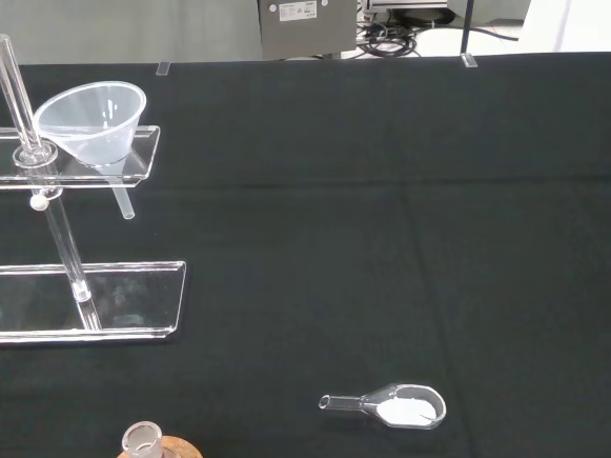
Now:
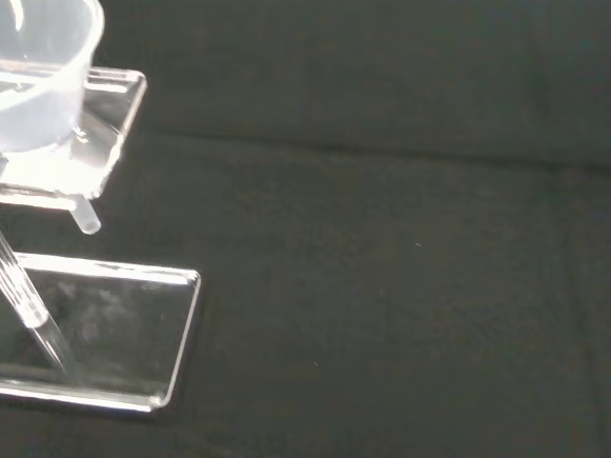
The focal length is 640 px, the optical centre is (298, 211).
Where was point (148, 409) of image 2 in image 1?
[163, 335]
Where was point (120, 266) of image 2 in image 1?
[133, 264]
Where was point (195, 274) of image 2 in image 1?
[183, 263]
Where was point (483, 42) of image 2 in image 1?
[358, 119]
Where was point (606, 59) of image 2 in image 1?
[437, 123]
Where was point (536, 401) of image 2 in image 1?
[397, 309]
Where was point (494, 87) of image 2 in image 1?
[367, 145]
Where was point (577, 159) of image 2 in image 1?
[420, 181]
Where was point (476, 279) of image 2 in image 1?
[360, 251]
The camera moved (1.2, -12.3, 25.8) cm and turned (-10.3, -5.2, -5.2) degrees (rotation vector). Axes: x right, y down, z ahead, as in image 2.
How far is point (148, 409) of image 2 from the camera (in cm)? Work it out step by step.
Match in image 1: (163, 335)
Lens distortion: small
Corrected for the turn = (163, 335) rotated by (10.3, 5.2, 5.2) degrees = (219, 208)
Disparity in y = 208 - 409 = -201 px
Pixels from centre = 208 - 211 = -3 px
Depth = (focal length · move down - pixels from centre · move ahead) / disparity = (640 · (-12.3) - (-3) · 25.8) / (-201) = (-7872 - (-77.4)) / (-201) = -7794.6 / (-201) = 38.8 cm
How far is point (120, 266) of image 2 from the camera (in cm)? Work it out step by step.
Match in image 1: (133, 264)
Lens distortion: small
Corrected for the turn = (133, 264) rotated by (10.3, 5.2, 5.2) degrees = (194, 136)
Disparity in y = 136 - 266 = -130 px
Pixels from centre = 136 - 211 = -75 px
Depth = (focal length · move down - pixels from centre · move ahead) / disparity = (640 · (-12.3) - (-75) · 25.8) / (-130) = (-7872 - (-1935)) / (-130) = -5937 / (-130) = 45.7 cm
